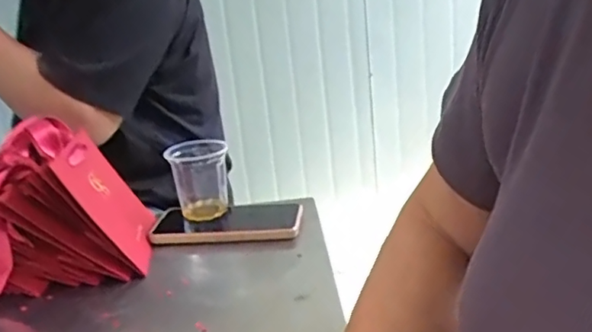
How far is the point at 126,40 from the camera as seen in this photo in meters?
0.945

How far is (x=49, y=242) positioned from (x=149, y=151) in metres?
0.481

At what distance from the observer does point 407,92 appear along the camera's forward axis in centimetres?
64.5

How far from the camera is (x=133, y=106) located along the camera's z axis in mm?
938

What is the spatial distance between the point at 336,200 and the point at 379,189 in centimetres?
6.1

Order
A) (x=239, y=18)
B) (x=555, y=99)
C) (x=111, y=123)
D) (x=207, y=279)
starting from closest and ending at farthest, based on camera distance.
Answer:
(x=555, y=99), (x=239, y=18), (x=207, y=279), (x=111, y=123)

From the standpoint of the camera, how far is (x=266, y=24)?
50.2 cm

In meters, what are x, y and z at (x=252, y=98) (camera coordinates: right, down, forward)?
(-0.039, -0.060, 0.506)

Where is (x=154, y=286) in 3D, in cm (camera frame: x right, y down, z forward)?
(-13.5, 11.5, 54.6)

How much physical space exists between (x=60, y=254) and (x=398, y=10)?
1.389ft

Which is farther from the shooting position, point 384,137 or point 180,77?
point 180,77

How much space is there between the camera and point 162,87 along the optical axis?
1005 millimetres

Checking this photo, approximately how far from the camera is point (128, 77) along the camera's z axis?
3.063 ft

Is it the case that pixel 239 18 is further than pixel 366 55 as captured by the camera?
No

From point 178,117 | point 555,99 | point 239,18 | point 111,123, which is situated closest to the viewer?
point 555,99

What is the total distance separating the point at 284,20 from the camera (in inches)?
20.36

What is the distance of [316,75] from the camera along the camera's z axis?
56.0 centimetres

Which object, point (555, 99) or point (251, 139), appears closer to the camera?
point (555, 99)

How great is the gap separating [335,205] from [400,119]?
12.9 cm

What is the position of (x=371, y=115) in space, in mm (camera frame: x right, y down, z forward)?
(81, -55, 619)

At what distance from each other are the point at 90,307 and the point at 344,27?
0.361 m

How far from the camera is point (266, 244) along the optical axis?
61.3 centimetres

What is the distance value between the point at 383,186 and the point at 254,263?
166 millimetres
